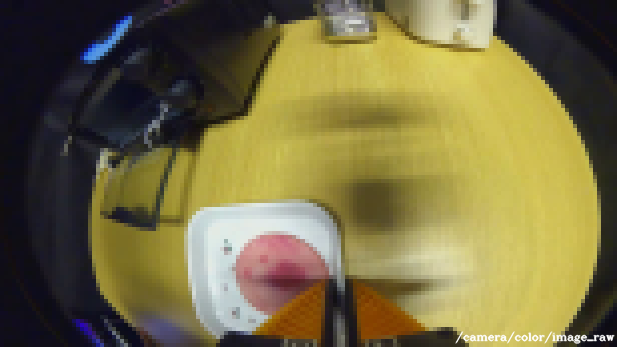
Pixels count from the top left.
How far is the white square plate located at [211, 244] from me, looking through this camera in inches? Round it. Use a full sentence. Along the camera's viewing axis, the white square plate located at [211, 244] is 7 inches out.
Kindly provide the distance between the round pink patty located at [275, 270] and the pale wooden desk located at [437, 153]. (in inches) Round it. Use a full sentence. Between the round pink patty located at [275, 270] and the pale wooden desk located at [437, 153], the distance is 7 inches.
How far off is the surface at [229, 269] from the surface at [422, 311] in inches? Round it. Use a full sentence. The surface at [422, 311] and the surface at [229, 269] are 7 inches apart.
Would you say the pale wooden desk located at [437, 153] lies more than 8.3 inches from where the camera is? No
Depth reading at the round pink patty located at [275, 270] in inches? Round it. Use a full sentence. Relative to the camera, the round pink patty located at [275, 270] sits at a depth of 6 inches.
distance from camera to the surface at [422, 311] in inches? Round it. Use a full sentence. The camera sees the surface at [422, 311] at a depth of 5 inches.
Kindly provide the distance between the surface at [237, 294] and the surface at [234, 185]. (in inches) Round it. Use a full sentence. Between the surface at [237, 294] and the surface at [234, 185], the distance is 5 inches.
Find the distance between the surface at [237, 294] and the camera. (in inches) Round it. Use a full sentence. By my estimate, the surface at [237, 294] is 6 inches from the camera.
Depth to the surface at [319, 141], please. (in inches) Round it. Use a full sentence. The picture puts the surface at [319, 141] at a depth of 8 inches.
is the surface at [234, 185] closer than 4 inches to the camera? No
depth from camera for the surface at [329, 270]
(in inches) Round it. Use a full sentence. The estimated depth of the surface at [329, 270] from the camera is 6 inches.
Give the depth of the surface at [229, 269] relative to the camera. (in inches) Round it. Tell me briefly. The scene depth at the surface at [229, 269] is 7 inches.
